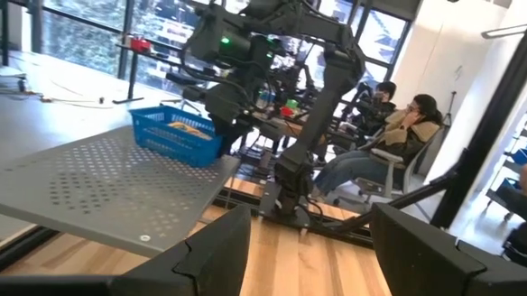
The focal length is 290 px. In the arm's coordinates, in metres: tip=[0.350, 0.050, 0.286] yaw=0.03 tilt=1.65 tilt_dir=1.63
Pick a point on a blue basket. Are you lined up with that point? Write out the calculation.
Blue basket: at (176, 143)
Where the gripper would land if it went straight down: below the image
Offset right in the image ≈ -0.178 m
Offset up in the image ≈ 0.373 m
Image right, in the arm's axes = (cos(yaw), sin(yaw)) = (cos(0.03), sin(0.03)) = (1.000, 0.030)
Image up, in the arm's axes = (-sin(yaw), cos(yaw)) = (-0.030, 1.000)
Move = offset right × image right + offset up × image up = -0.178 × (1.000, 0.030) + 0.373 × (-0.030, 1.000) = (-0.189, 0.368) m
Target = tip + move = (0.350, 0.050) + (-0.189, 0.368) = (0.161, 0.418) m
Length of the move = √((-0.189)² + 0.368²) = 0.414 m
Lined up (within 0.02 m)? 0.414 ≥ 0.02, so no
